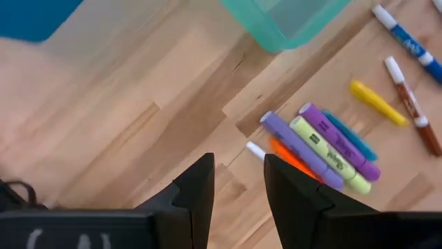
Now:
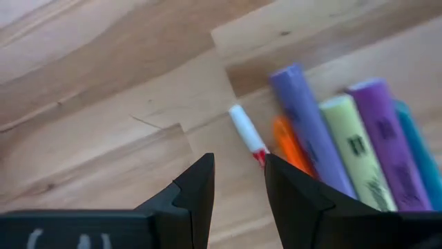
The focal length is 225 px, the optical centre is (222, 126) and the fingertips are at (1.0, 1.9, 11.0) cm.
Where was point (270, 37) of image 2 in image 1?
[252, 101]
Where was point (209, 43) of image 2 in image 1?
[222, 115]
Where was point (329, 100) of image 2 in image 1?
[292, 121]
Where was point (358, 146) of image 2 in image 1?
[315, 138]
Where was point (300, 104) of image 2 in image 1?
[280, 128]
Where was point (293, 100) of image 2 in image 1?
[276, 127]
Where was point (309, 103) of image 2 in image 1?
[284, 126]
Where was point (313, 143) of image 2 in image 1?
[293, 145]
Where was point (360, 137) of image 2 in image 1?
[314, 134]
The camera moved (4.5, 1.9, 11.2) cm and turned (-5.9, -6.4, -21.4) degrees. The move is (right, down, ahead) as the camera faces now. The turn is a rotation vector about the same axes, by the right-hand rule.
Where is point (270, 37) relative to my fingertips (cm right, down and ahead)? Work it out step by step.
Same point in image 1: (252, 101)
Lens distortion: small
Corrected for the turn = (252, 101) rotated by (5.9, 6.4, 21.4) degrees = (290, 95)
Parallax in y = 95 - 37 = 58 px
Pixels from centre = 95 - 126 = -31 px
Depth = (focal length * move down - pixels from centre * move ahead) / parallax = (225 * 1.9 - (-31) * 11.2) / 58 = (427.5 - (-347.2)) / 58 = 774.7 / 58 = 13.4 cm
Right of the camera = (x - centre x) * depth / focal length = (270 - 222) * 13.4 / 225 = 2.9 cm
Down from the camera = (y - centre y) * depth / focal length = (37 - 126) * 13.4 / 225 = -5.3 cm
From the fingertips = (right, down, depth) - fingertips = (2.9, -5.3, 13.4) - (1.0, 1.9, 11.0) = (1.9, -7.2, 2.4) cm
Would the fingertips close on that exact spot? no
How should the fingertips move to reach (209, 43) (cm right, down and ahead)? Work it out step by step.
Same point in image 1: (222, 115)
Lens distortion: small
Corrected for the turn = (222, 115) rotated by (5.9, 6.4, 21.4) degrees = (255, 97)
Parallax in y = 97 - 43 = 54 px
Pixels from centre = 97 - 126 = -29 px
Depth = (focal length * move down - pixels from centre * move ahead) / parallax = (225 * 1.9 - (-29) * 11.2) / 54 = (427.5 - (-324.8)) / 54 = 752.3 / 54 = 13.9 cm
Right of the camera = (x - centre x) * depth / focal length = (209 - 222) * 13.9 / 225 = -0.8 cm
Down from the camera = (y - centre y) * depth / focal length = (43 - 126) * 13.9 / 225 = -5.1 cm
From the fingertips = (right, down, depth) - fingertips = (-0.8, -5.1, 13.9) - (1.0, 1.9, 11.0) = (-1.8, -7.0, 2.9) cm
Would the fingertips close on that exact spot? no
